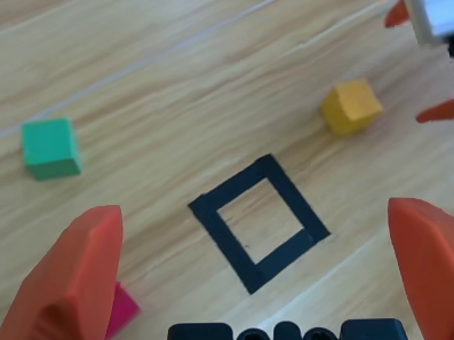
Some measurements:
Between the yellow cube located at x=350, y=107 and the green cube located at x=48, y=141, the one that comes first in depth is the green cube.
Edge to edge, the black tape square located at x=254, y=275 spans 10 centimeters.
From the image, the width of the green cube located at x=48, y=141 is estimated at 4 centimeters.
The physical width of the yellow cube located at x=350, y=107 comes out to 5 centimeters.
